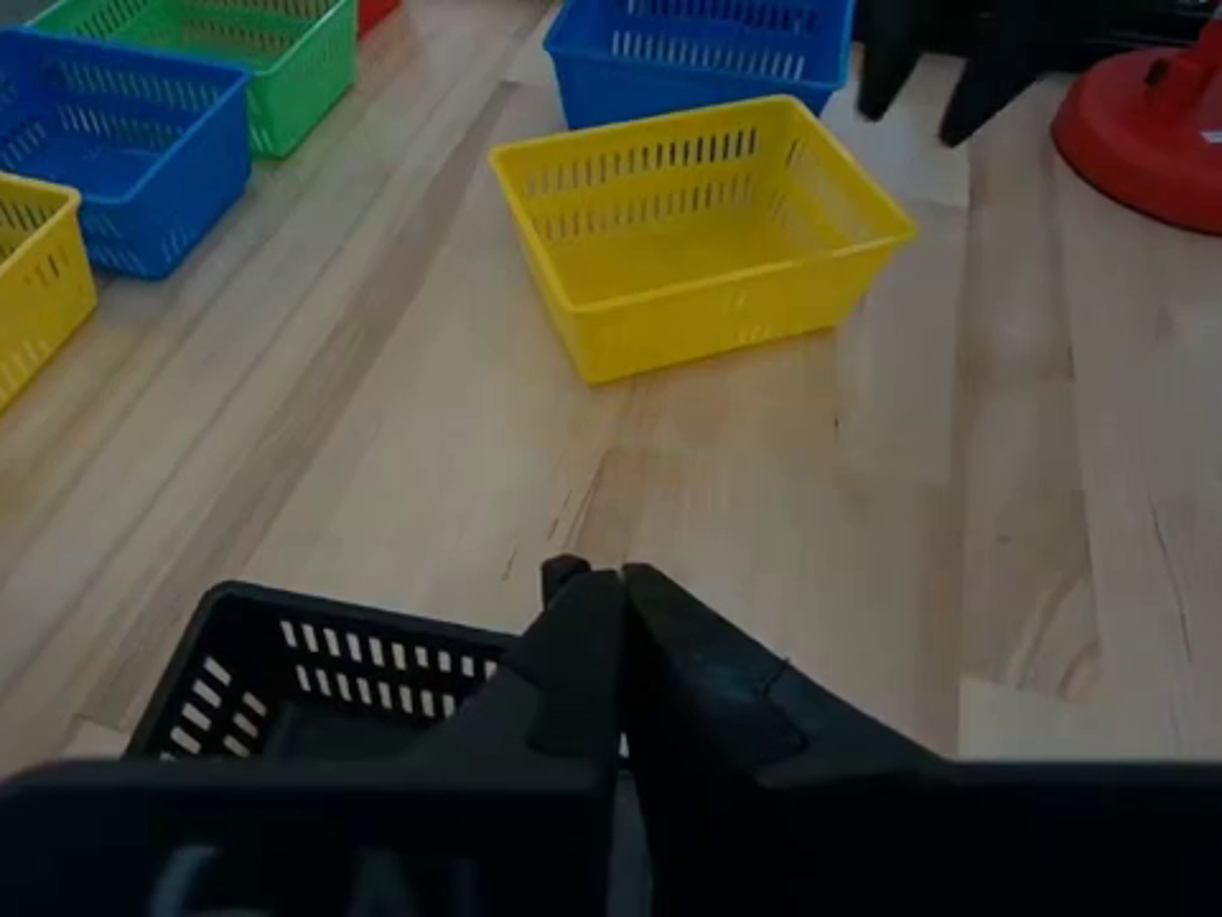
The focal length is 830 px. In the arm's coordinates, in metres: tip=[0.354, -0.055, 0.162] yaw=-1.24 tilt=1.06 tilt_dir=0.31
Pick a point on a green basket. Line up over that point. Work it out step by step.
Green basket: at (288, 62)
Where the gripper would land: below the image
Gap right in the image ~ -0.150 m
Gap up in the image ~ 0.395 m
Image right, in the arm's axes = (cos(yaw), sin(yaw)) = (cos(-1.24), sin(-1.24)) = (0.325, -0.946)
Image up, in the arm's axes = (-sin(yaw), cos(yaw)) = (0.946, 0.325)
Move = gap right * image right + gap up * image up = -0.150 * (0.325, -0.946) + 0.395 * (0.946, 0.325) = (0.325, 0.270) m
New position = tip + move = (0.354, -0.055) + (0.325, 0.270) = (0.679, 0.215) m
Length of the move = sqrt(0.325**2 + 0.270**2) = 0.423 m
Lined up before moving (within 0.02 m)? 0.423 >= 0.02, so no
